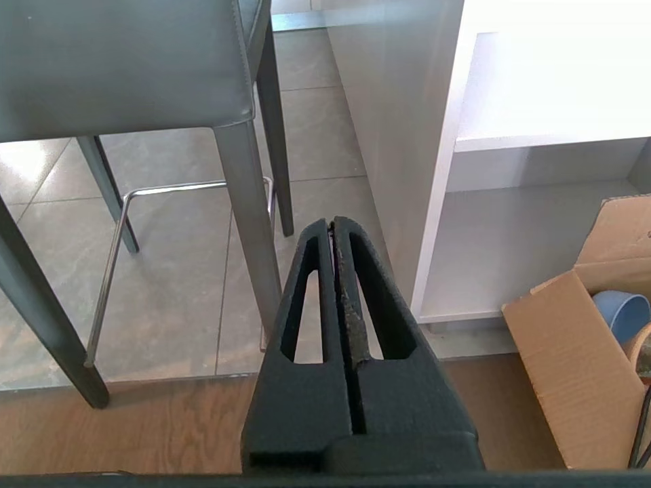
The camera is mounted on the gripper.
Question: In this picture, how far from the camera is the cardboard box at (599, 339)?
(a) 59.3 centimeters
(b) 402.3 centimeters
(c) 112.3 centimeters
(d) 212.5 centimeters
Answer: (a)

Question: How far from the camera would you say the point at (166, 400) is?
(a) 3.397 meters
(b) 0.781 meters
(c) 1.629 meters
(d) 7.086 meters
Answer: (b)

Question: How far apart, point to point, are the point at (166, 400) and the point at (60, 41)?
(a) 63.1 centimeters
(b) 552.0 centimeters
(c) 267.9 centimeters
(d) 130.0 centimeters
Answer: (a)

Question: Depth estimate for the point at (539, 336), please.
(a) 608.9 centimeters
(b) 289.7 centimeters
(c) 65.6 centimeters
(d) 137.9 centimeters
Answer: (c)

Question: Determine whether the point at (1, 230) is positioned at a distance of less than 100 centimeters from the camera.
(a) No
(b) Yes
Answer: (b)

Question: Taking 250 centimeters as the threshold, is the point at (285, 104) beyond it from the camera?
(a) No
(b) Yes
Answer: (a)

